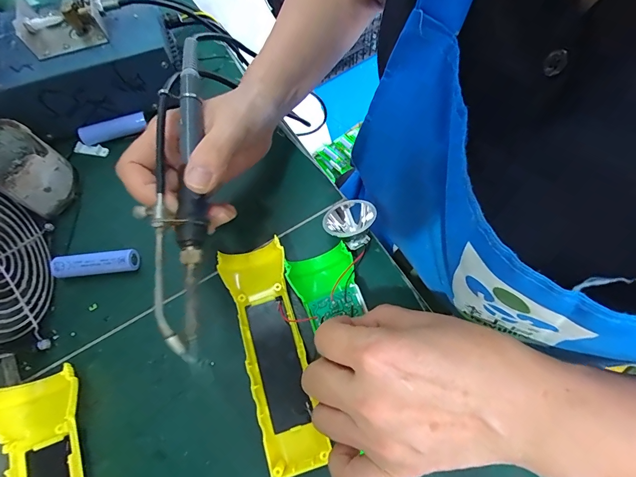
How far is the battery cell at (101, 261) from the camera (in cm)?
29.1
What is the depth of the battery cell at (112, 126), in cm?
34.6
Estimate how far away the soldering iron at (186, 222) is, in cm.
21.4
